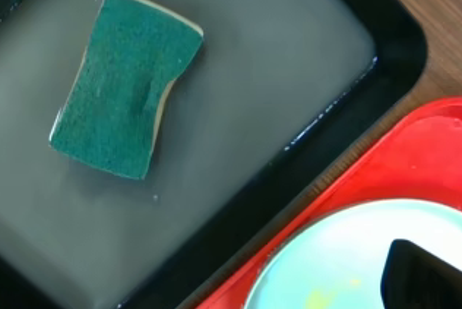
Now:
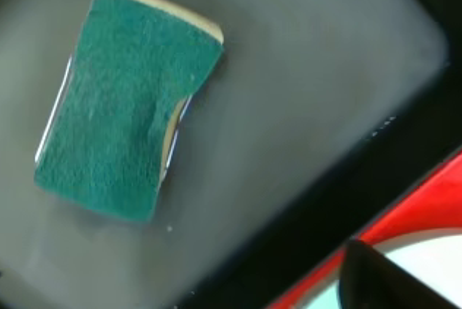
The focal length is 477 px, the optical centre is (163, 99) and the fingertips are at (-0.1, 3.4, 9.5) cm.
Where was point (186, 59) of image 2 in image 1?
[175, 46]
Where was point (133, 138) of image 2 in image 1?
[132, 111]
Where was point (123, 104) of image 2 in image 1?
[125, 82]
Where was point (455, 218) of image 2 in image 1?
[388, 191]
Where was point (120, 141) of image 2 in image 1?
[122, 112]
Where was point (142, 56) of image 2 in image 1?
[141, 43]
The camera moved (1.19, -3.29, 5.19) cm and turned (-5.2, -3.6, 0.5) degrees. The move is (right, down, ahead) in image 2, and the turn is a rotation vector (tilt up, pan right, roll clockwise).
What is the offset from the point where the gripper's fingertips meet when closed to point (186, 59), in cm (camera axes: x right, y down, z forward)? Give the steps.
In image 1: (175, 46)
Lens distortion: small
Corrected for the turn = (175, 46) rotated by (5.2, 3.6, -0.5) degrees = (205, 1)
Shift in y = 1 - 59 = -58 px
Pixels from centre = 1 - 99 = -98 px
Depth = (focal length * move down - pixels from centre * move ahead) / shift = (477 * (-3.29) - (-98) * 5.19) / (-58) = (-1569.33 - (-508.62)) / (-58) = -1060.71 / (-58) = 18.3 cm
Right of the camera = (x - centre x) * depth / focal length = (186 - 163) * 18.3 / 477 = 0.9 cm
Down from the camera = (y - centre y) * depth / focal length = (59 - 99) * 18.3 / 477 = -1.5 cm
From the fingertips = (right, down, depth) - fingertips = (0.9, -1.5, 18.3) - (-0.1, 3.4, 9.5) = (1.0, -4.9, 8.8) cm
Between the fingers? no
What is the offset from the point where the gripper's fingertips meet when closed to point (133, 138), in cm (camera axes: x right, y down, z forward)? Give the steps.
In image 1: (132, 111)
Lens distortion: small
Corrected for the turn = (132, 111) rotated by (5.2, 3.6, -0.5) degrees = (162, 68)
Shift in y = 68 - 138 = -70 px
Pixels from centre = 68 - 99 = -31 px
Depth = (focal length * move down - pixels from centre * move ahead) / shift = (477 * (-3.29) - (-31) * 5.19) / (-70) = (-1569.33 - (-160.89)) / (-70) = -1408.44 / (-70) = 20.1 cm
Right of the camera = (x - centre x) * depth / focal length = (133 - 163) * 20.1 / 477 = -1.3 cm
Down from the camera = (y - centre y) * depth / focal length = (138 - 99) * 20.1 / 477 = 1.6 cm
From the fingertips = (right, down, depth) - fingertips = (-1.3, 1.6, 20.1) - (-0.1, 3.4, 9.5) = (-1.2, -1.8, 10.6) cm
Between the fingers? no
